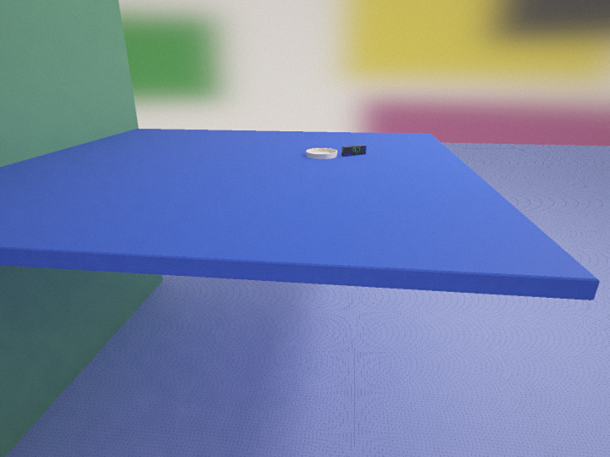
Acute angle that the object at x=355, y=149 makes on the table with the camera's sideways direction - 27°
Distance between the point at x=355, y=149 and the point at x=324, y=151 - 9 cm
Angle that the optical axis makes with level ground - 22°
